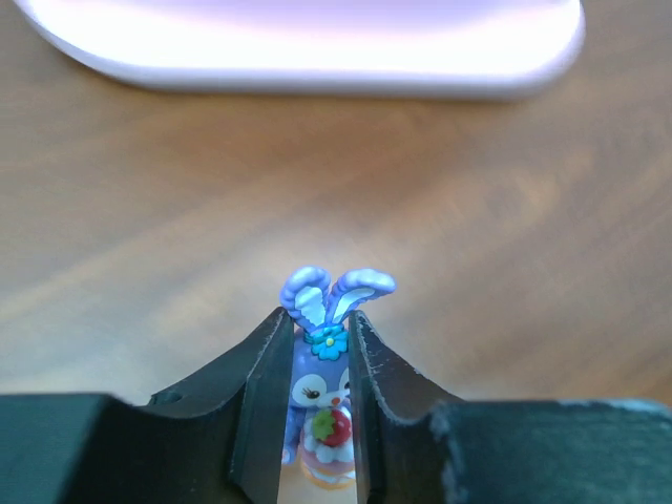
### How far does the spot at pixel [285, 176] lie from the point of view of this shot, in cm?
26.8 centimetres

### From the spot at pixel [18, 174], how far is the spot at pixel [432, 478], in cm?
29.0 centimetres

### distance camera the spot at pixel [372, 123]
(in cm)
29.5 centimetres

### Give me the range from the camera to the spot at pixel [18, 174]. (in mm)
237 millimetres

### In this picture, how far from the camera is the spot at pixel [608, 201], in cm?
31.2 centimetres

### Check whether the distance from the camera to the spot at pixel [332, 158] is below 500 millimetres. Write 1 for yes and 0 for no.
1

